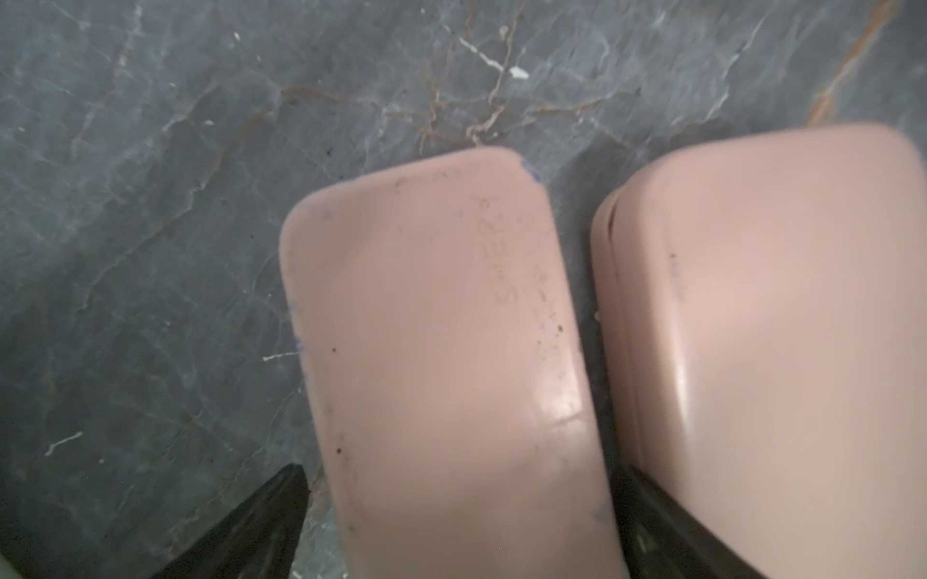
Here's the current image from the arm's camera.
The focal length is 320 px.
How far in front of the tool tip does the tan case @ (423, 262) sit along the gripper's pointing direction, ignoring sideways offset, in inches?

0.4

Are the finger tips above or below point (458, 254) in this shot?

below

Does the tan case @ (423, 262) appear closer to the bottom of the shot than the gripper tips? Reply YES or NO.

NO

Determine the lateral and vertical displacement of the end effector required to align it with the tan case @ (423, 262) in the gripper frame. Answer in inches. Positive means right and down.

[-0.4, -2.3]

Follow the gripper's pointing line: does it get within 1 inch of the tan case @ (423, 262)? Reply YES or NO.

NO

